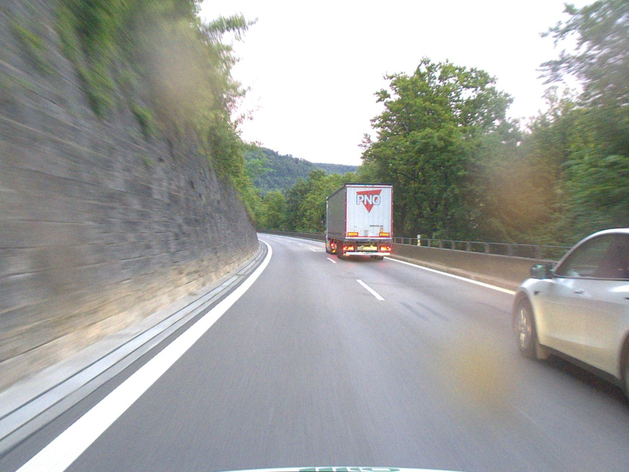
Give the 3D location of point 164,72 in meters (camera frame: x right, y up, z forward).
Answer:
(-3.85, 3.98, 16.28)

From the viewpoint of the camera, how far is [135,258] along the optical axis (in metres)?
10.9

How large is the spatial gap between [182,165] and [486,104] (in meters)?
48.3

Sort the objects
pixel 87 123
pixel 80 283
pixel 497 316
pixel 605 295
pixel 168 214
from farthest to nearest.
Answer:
pixel 168 214 > pixel 497 316 > pixel 87 123 > pixel 80 283 > pixel 605 295

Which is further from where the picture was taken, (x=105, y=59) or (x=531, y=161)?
(x=531, y=161)

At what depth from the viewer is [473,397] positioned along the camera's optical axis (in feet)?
19.7

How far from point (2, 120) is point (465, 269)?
2099cm

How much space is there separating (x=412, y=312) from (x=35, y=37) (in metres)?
7.92

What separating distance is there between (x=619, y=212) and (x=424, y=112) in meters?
33.0

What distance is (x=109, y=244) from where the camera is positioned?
9.68 metres

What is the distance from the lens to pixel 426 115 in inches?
2605

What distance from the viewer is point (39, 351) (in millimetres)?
6581

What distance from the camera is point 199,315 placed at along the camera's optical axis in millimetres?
11615

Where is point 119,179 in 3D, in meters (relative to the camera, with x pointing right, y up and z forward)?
(-3.38, 0.94, 11.03)

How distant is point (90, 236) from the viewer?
889cm

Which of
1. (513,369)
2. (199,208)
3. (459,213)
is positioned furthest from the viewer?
(459,213)

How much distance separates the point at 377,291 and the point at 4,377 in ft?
39.3

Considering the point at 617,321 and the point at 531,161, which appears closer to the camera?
the point at 617,321

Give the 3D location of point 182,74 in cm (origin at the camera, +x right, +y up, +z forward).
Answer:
(-337, 395, 1626)

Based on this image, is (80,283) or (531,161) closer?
(80,283)

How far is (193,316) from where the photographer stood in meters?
11.5

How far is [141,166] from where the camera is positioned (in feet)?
42.6

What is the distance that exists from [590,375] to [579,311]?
2.63 feet
